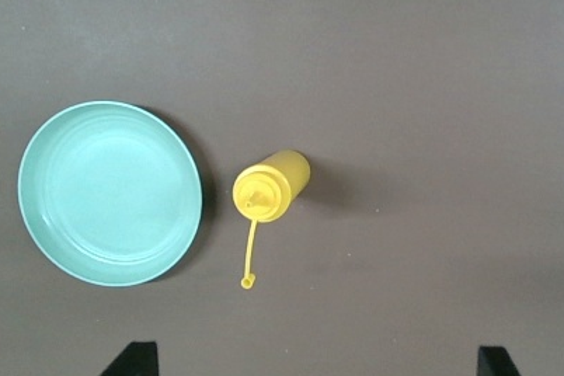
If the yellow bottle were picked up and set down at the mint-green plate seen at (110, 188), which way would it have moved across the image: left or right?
left
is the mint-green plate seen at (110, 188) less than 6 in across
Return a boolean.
False
